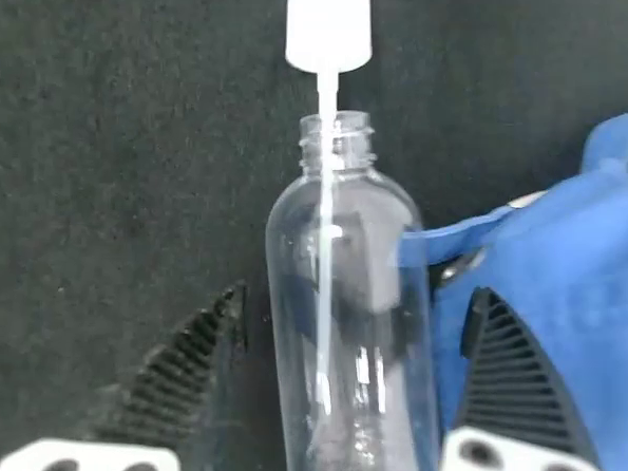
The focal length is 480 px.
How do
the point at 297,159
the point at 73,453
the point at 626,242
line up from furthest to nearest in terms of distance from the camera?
the point at 297,159 → the point at 626,242 → the point at 73,453

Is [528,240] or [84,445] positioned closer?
[84,445]

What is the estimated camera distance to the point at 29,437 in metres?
0.121

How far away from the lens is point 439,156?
15.8cm

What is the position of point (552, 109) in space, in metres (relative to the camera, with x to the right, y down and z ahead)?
(0.086, -0.045, 0.175)

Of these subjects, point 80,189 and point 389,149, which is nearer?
point 80,189

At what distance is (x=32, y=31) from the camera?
0.119 m

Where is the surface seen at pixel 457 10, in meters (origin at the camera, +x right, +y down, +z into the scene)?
(0.047, -0.074, 0.160)

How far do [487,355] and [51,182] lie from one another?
11.2 cm

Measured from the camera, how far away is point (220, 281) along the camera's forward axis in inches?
5.33

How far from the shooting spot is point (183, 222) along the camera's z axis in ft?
0.433

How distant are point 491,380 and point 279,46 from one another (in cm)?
10.4

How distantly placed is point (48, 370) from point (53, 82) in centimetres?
7.3

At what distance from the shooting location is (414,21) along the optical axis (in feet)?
0.506

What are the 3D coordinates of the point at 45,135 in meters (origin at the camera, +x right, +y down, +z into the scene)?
(-0.068, -0.025, 0.121)

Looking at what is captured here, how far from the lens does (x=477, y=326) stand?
0.375ft

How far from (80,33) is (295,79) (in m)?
0.057

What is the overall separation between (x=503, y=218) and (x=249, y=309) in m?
0.084

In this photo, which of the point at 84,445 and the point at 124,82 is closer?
the point at 84,445

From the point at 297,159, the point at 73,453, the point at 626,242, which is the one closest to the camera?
the point at 73,453

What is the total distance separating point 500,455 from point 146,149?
0.108 metres

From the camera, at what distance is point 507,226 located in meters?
0.142

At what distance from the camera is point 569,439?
8.2 cm
